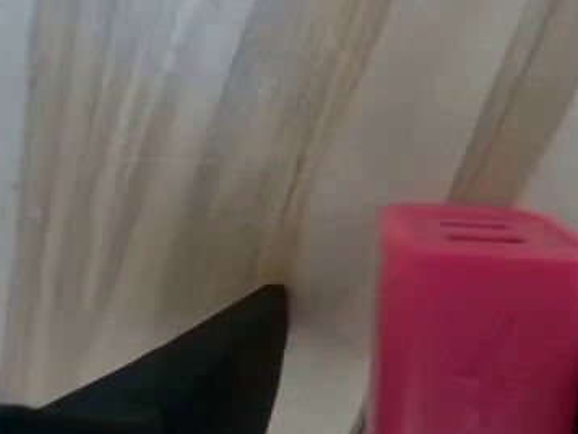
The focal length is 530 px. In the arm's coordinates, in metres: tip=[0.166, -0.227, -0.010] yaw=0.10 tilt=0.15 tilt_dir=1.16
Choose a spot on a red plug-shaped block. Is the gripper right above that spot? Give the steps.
Red plug-shaped block: pixel (483, 347)
Spot straight below the gripper: (414, 309)
Offset right in the image ≈ 0.006 m
Offset up in the image ≈ 0.005 m (measured in the arm's xy plane; from this camera angle, the point appears below the landing spot)
Image right, in the arm's axes = (cos(yaw), sin(yaw)) = (cos(0.10), sin(0.10)) = (0.995, 0.100)
Image up, in the arm's axes = (-sin(yaw), cos(yaw)) = (-0.100, 0.995)
Move = offset right × image right + offset up × image up = 0.006 × (0.995, 0.100) + 0.005 × (-0.100, 0.995) = (0.005, 0.006) m
Target = tip + move = (0.166, -0.227) + (0.005, 0.006) = (0.171, -0.221) m
Distance to move = √(0.005² + 0.006²) = 0.008 m
Lined up (within 0.02 m)? 0.008 < 0.02, so yes
